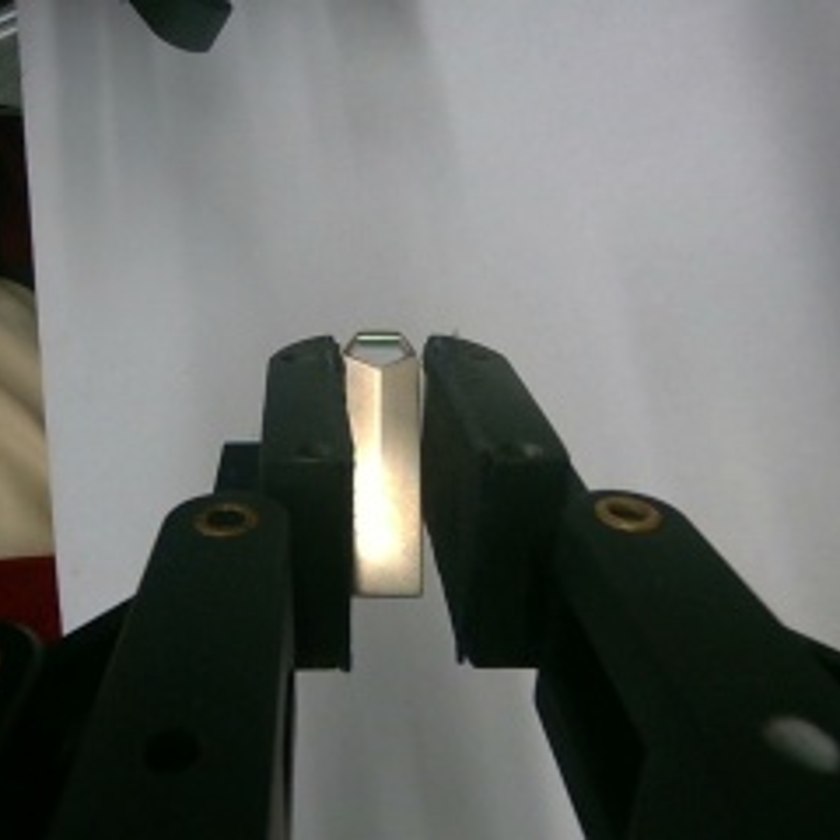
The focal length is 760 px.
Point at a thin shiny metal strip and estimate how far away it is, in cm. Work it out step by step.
Location: (383, 369)
Edge pixels: (380, 333), (386, 596)
Size in pixels = √((386 - 380)² + (596 - 333)²) = 263 px
Actual size ≈ 3.4 cm
Distance = focal length × actual size / size in pixels = 760 × 3.4 / 263 = 9.8 cm
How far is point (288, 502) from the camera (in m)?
0.08
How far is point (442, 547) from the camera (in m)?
0.09
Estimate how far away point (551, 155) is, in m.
0.21
